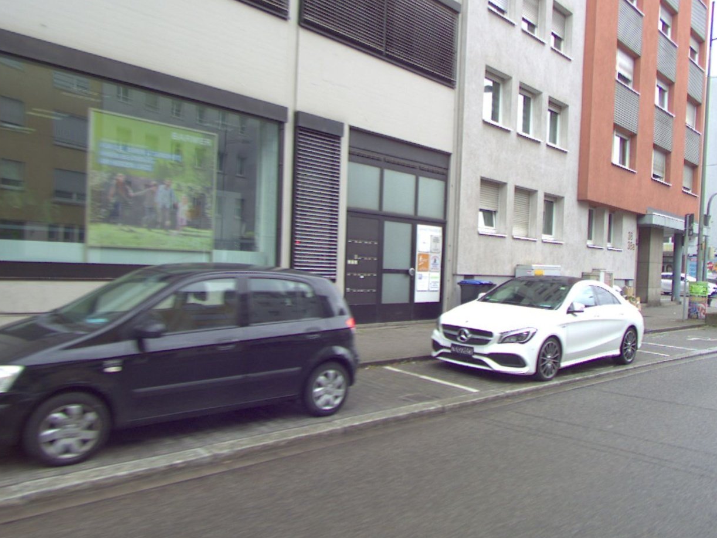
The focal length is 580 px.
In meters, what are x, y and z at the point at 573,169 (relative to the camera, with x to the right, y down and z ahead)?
(6.72, -3.00, 18.42)

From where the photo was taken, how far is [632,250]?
72.4ft

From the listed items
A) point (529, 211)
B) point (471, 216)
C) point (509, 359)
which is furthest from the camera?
point (529, 211)

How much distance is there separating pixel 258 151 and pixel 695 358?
29.7 ft

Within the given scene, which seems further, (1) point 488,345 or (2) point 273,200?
(2) point 273,200

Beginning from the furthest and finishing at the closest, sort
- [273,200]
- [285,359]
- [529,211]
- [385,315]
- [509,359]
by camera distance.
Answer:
[529,211], [385,315], [273,200], [509,359], [285,359]

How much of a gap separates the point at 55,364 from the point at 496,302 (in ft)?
21.1

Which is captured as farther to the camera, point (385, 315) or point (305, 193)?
point (385, 315)

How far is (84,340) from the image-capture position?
4.38m

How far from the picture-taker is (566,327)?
8477 mm

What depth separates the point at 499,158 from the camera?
1539 centimetres

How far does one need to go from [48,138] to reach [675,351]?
13923 mm

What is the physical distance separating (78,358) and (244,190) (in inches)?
383

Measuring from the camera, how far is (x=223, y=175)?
14.5 m

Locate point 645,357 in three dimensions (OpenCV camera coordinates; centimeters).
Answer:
(522, 156, 1065)

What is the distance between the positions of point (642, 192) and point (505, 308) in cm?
1597

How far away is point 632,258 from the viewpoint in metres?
22.1

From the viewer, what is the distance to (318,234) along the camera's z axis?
11665mm

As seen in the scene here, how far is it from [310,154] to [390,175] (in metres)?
1.84

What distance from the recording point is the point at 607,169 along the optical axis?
19.5 meters

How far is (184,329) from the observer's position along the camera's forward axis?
16.1ft

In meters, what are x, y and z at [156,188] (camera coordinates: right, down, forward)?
(-3.16, -1.21, 9.07)

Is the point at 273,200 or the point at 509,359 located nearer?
the point at 509,359
